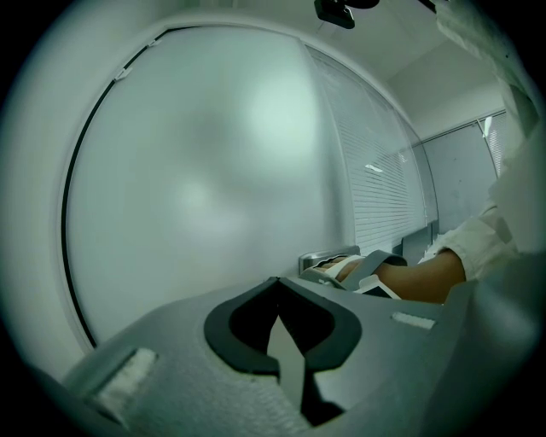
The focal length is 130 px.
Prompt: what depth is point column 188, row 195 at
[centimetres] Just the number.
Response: 25.6

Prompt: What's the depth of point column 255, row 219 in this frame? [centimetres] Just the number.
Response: 30.6

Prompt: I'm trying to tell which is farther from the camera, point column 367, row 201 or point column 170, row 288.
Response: point column 367, row 201

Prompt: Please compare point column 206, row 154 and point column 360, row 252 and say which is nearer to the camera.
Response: point column 206, row 154

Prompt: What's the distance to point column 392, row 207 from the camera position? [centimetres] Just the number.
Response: 53.6

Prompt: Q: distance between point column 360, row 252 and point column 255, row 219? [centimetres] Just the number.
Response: 39.6

